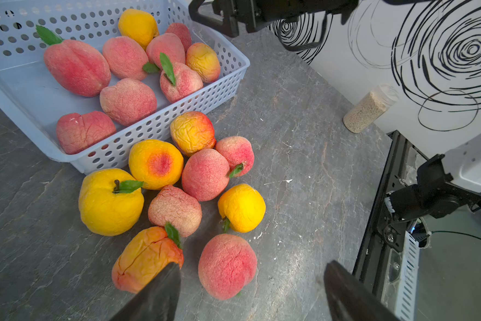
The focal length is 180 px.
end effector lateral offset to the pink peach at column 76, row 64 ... Left: 25.3 cm
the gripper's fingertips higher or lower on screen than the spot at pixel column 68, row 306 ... Higher
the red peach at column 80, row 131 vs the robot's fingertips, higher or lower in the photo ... Higher
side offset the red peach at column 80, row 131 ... Left: 21.8 cm
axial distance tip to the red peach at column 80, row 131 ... 16.3 cm
